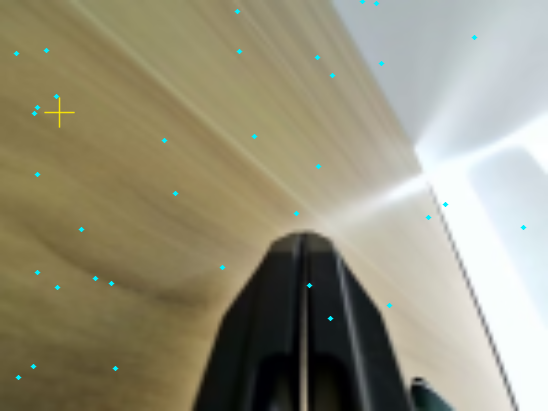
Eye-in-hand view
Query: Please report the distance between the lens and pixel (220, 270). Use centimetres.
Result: Pixel (220, 270) is at a depth of 10.0 centimeters.
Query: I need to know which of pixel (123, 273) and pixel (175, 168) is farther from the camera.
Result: Comparing how far pixel (123, 273) and pixel (175, 168) are from the camera, the farther is pixel (175, 168).
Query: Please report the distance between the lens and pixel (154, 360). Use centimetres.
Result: The estimated depth of pixel (154, 360) from the camera is 7.5 centimeters.
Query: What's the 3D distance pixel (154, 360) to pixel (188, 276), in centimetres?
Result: Measured point to point, pixel (154, 360) and pixel (188, 276) are 2.6 centimeters apart.
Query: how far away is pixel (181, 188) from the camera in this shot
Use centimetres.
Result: The image puts pixel (181, 188) at a depth of 10.0 centimeters.
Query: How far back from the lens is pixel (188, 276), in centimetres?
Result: Relative to the camera, pixel (188, 276) sits at a depth of 9.0 centimeters.
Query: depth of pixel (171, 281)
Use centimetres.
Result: The distance from the camera to pixel (171, 281) comes out to 8.5 centimeters.
